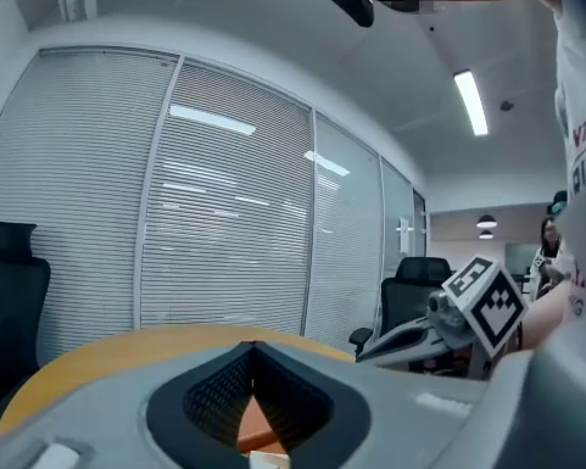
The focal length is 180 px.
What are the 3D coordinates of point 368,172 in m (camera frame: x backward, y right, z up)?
(-2.020, 0.851, 0.693)

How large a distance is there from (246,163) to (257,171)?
0.085 meters

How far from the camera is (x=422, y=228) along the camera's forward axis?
10.962 feet

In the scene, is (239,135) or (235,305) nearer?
(235,305)

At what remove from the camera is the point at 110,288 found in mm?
592

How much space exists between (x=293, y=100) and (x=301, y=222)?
1048 mm

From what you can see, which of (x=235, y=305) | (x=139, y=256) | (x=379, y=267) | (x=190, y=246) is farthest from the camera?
(x=379, y=267)

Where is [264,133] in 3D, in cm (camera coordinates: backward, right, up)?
(-121.1, -17.4, 71.4)

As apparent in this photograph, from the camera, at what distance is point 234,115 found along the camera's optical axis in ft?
3.541

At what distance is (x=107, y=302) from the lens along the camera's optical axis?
1.883 ft

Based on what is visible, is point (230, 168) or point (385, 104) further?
point (385, 104)

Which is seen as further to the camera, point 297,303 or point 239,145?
point 297,303

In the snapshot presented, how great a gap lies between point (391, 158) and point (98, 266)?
10.677 feet

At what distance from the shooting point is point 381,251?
2.095 m

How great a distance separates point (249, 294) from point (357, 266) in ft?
3.760

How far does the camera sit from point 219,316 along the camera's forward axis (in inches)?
36.74

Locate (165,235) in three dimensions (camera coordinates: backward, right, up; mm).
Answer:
(-786, -639, 5)

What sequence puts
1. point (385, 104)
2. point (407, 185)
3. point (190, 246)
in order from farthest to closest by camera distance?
point (407, 185), point (385, 104), point (190, 246)

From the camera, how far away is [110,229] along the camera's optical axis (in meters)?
0.619

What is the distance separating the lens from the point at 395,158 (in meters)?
2.579

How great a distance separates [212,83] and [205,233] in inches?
40.92

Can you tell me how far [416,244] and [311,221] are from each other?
2621 millimetres

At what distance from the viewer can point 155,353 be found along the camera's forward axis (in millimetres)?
424
